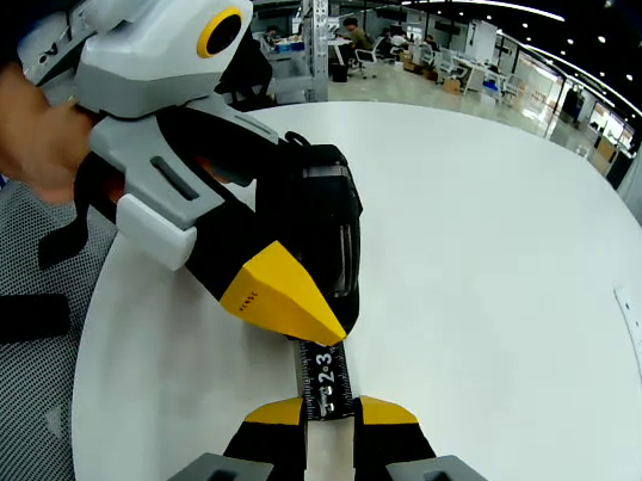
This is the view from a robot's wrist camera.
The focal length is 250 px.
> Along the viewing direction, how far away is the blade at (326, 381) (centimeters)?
The depth is 10.6 centimeters.
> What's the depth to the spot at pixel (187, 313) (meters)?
The spot at pixel (187, 313) sits about 0.160 meters away.
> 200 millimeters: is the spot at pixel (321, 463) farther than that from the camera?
no
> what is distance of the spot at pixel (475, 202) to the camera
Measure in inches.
Maybe 9.0 inches.
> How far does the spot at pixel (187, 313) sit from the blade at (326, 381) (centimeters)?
Around 11.5 centimeters.
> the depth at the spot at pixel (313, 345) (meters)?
The depth is 0.125 meters.
